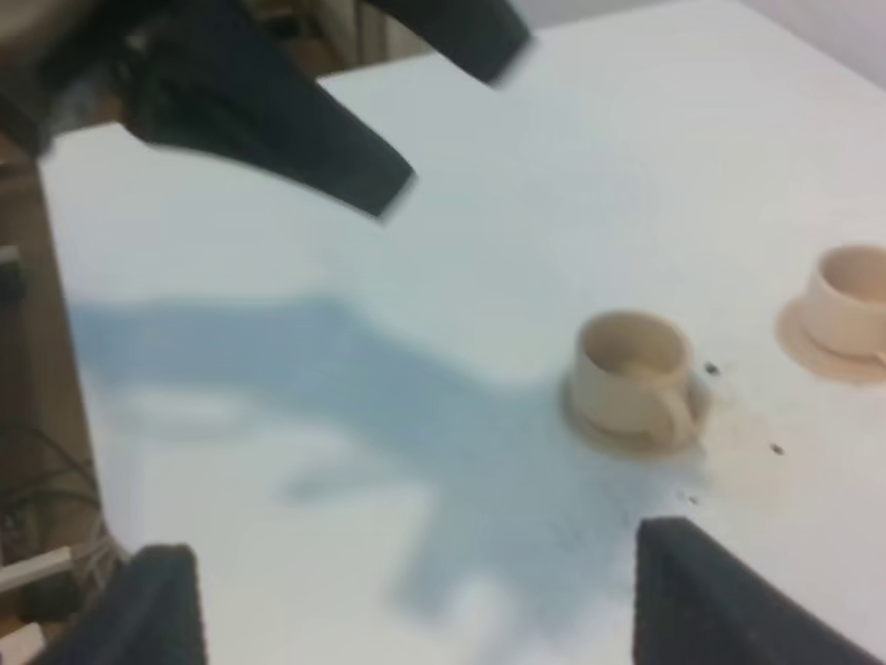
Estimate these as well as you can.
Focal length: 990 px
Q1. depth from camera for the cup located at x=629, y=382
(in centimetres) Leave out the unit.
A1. 45.9

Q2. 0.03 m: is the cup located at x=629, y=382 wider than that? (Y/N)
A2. Y

